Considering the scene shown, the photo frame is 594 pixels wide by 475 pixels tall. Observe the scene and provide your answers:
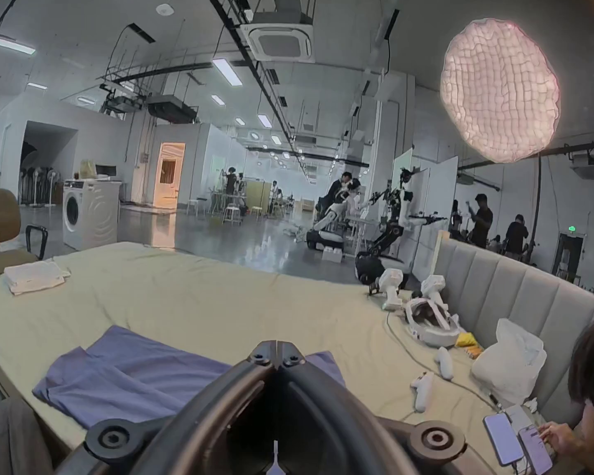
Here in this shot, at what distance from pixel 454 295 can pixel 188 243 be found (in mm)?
3542

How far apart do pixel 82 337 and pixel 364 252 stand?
2987 millimetres

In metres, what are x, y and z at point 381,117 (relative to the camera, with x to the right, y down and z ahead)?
(2.408, -3.322, 5.738)

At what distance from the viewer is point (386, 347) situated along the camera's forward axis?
683 mm

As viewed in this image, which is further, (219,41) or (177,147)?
(177,147)

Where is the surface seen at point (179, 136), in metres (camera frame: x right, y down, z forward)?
(-3.848, -3.400, 6.636)

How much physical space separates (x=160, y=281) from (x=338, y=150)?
25.901 ft

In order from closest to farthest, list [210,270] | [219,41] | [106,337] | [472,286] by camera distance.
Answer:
[106,337] → [472,286] → [210,270] → [219,41]

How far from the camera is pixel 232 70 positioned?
3845 mm

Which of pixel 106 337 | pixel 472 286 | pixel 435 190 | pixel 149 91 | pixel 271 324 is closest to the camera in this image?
pixel 106 337

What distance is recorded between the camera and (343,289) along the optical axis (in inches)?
46.53

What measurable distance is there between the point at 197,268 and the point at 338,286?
0.74 m

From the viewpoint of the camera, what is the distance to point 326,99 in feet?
24.19

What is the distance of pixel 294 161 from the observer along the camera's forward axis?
24.993 feet

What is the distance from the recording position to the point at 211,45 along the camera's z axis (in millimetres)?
4682

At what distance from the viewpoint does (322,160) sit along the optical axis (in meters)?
7.59

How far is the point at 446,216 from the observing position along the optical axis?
2.54 metres

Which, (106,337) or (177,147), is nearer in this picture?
(106,337)

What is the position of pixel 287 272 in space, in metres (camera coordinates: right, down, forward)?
(-0.123, 0.438, 2.934)

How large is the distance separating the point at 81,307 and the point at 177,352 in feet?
1.28

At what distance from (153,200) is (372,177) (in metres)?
6.78

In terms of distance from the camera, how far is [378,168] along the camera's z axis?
19.473 ft

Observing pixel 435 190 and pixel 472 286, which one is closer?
pixel 472 286
